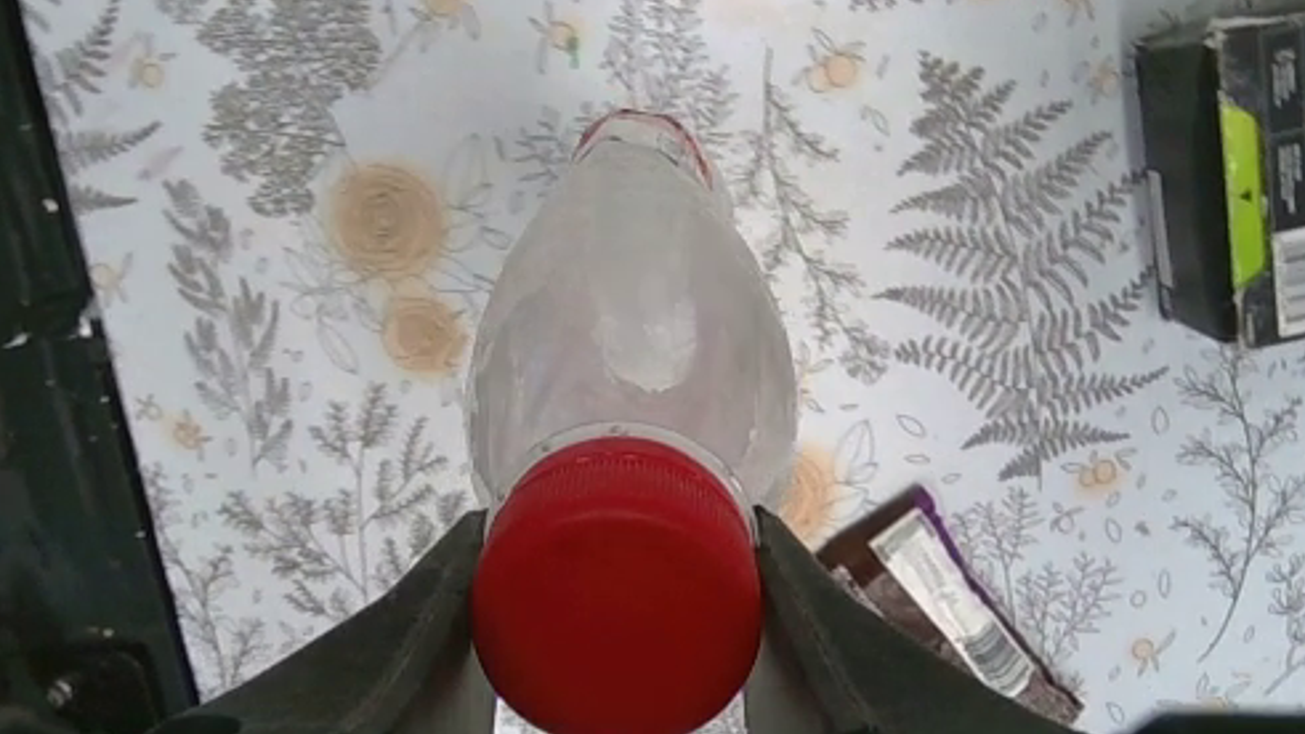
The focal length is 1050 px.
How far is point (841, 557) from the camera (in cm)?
38.9
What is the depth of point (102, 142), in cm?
35.7
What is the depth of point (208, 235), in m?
0.366
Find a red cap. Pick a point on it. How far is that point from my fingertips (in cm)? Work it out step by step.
Where the fingertips would meet: at (623, 534), depth ≈ 14.9 cm
Red cap: at (617, 594), depth ≈ 11.6 cm
Ahead = object depth − fingertip depth = 11.6 − 14.9 = -3.3 cm
Right of the fingertips ≈ 0.0 cm
Down from the fingertips ≈ 0.2 cm
Total distance = √(ahead² + right² + down²) = √((-3.3)² + 0.0² + 0.2²) = 3.3 cm
